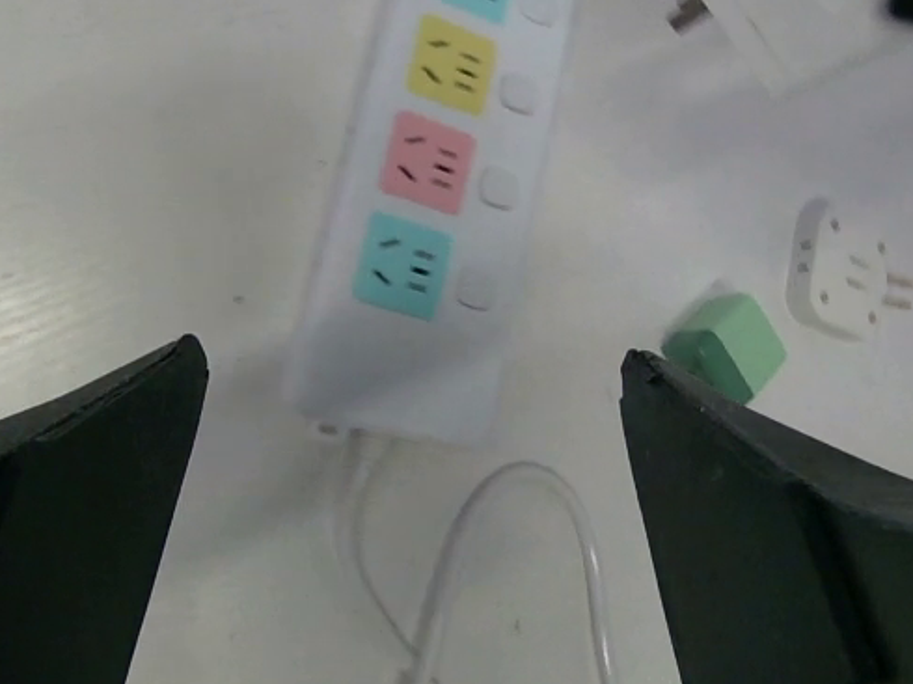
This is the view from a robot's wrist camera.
Which side of the white power strip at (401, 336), right or left from the camera's view, is nearer to the white plug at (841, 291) for a hand to reach in?
Right.

If the white plug tows the white power strip behind it, which way is the pair heading in the image, left or right?
Right.

